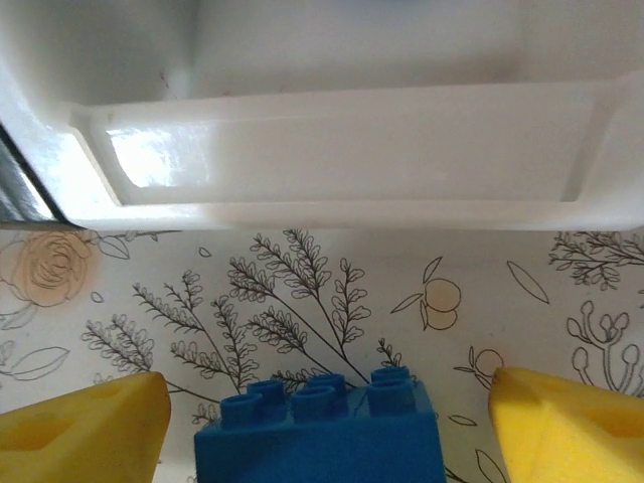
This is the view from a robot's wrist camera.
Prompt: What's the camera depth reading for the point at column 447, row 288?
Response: 10 cm.

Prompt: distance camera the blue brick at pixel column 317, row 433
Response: 7 cm.

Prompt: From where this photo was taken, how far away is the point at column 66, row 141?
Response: 8 cm.

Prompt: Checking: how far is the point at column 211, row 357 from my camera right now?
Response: 11 cm.

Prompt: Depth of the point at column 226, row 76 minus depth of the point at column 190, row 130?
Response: 4 cm.

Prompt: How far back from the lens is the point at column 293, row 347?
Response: 11 cm.

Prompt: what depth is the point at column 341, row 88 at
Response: 11 cm.

